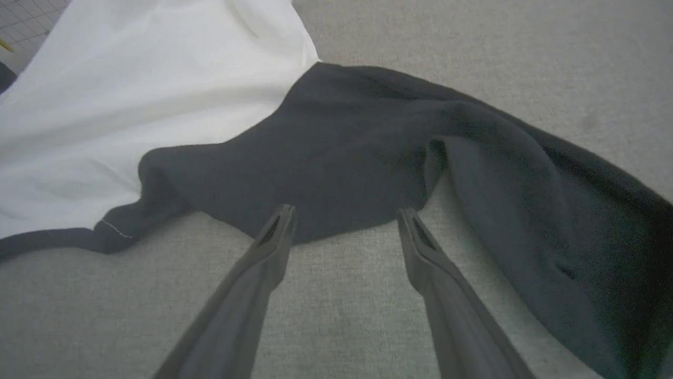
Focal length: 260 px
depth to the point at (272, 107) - 192 mm
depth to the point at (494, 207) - 146 mm
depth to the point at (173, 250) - 161 mm
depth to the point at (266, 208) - 161 mm
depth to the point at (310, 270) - 145 mm
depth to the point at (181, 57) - 210 mm
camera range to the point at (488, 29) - 202 mm
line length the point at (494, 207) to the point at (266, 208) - 134 mm
